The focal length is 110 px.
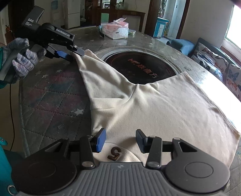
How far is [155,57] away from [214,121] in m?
0.302

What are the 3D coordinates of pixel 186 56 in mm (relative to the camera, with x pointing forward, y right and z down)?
(464, 339, -245)

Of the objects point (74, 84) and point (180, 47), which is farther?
point (180, 47)

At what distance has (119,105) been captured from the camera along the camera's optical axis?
202 millimetres

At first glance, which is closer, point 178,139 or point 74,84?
point 178,139

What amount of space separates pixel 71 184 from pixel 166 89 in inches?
10.63

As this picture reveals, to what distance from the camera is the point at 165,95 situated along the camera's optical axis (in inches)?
9.61

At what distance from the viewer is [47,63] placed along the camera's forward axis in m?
0.299

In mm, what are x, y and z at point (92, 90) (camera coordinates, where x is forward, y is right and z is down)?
(229, -59, -30)

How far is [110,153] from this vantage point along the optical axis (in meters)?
0.140

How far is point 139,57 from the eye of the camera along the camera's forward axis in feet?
1.210

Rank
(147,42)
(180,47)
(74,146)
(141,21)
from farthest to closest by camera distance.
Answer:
(141,21), (180,47), (147,42), (74,146)

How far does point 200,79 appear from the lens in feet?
1.075

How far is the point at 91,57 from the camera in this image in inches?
11.22

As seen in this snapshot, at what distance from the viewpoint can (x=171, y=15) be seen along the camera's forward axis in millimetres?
2932

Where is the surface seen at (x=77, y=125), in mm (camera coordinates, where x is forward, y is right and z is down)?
(177, -72, 36)

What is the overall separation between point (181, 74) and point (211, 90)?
0.448 feet

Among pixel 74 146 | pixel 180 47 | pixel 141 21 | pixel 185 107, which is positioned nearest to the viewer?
pixel 74 146

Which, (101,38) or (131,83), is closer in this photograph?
(131,83)

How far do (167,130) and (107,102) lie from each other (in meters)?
0.116

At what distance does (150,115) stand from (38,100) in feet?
0.780

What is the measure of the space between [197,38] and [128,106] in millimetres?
2157

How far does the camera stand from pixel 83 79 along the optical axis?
249 millimetres
